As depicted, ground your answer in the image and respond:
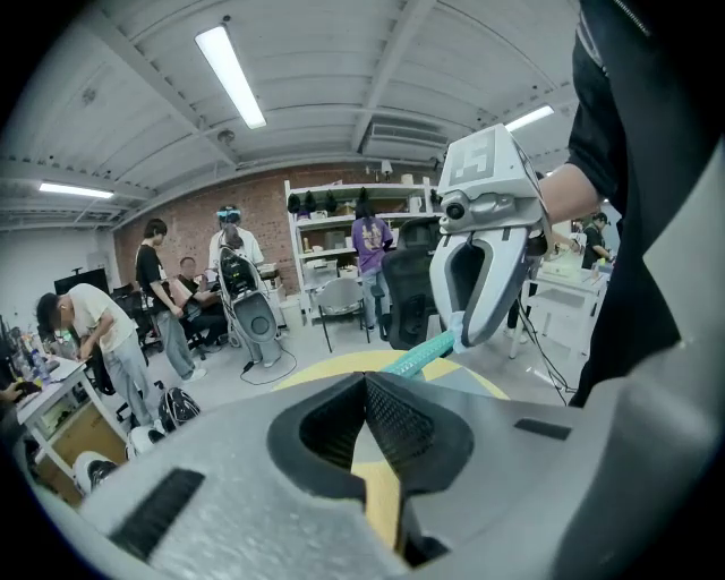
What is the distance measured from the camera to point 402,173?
2.870 m

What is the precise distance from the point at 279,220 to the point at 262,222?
11.82 inches

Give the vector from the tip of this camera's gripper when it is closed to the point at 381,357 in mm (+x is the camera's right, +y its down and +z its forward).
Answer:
(51, 170, 416)

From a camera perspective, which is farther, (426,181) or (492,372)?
(426,181)

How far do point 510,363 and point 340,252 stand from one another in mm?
2321

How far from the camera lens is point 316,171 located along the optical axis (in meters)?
2.567

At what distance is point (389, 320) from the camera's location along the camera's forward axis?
1.331m

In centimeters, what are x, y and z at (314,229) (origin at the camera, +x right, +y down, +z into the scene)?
(-79.8, -97.0, 267.6)

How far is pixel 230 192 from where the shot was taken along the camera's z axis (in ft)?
7.535

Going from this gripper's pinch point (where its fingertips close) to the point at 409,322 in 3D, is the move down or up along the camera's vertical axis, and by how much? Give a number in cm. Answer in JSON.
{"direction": "down", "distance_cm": 16.6}

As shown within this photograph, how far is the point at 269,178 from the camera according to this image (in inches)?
94.98

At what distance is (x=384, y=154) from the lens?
2.560 metres

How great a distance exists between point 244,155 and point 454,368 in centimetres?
384.6

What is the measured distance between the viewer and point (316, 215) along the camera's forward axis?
2330 millimetres

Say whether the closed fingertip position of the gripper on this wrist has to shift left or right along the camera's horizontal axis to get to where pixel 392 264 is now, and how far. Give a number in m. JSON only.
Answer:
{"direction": "right", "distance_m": 0.145}

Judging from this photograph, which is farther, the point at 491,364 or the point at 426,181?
the point at 426,181

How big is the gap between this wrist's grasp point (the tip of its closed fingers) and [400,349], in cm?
104.1

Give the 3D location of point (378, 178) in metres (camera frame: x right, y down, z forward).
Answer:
(0.261, -1.791, 2.499)

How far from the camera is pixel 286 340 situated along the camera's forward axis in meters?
2.083

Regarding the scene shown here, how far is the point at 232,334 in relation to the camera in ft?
6.266

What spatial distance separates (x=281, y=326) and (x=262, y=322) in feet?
3.452

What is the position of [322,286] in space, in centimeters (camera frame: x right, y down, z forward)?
(-56.4, -3.0, 233.6)

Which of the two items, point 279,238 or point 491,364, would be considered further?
point 279,238

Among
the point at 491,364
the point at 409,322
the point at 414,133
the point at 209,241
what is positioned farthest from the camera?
the point at 209,241

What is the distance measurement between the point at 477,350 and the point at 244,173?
413.3cm

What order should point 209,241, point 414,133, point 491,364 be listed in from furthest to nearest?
point 209,241 > point 414,133 > point 491,364

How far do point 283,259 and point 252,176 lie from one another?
5.291 feet
